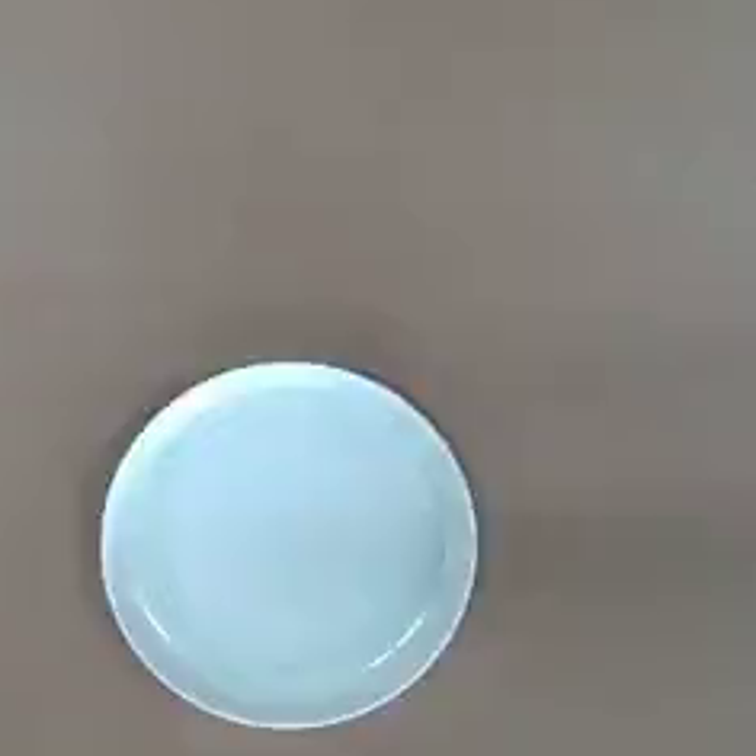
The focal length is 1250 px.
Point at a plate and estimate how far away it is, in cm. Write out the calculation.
Location: (293, 533)
Endpoints: (104, 546), (475, 546)
Span in the image = 475 - 104 = 371 px
Real span: about 18.3 cm
Depth = focal length * real span / span in the image = 1250 * 18.3 / 371 = 61.7 cm
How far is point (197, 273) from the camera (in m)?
0.613
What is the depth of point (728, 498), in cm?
62.2
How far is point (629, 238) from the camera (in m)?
0.606
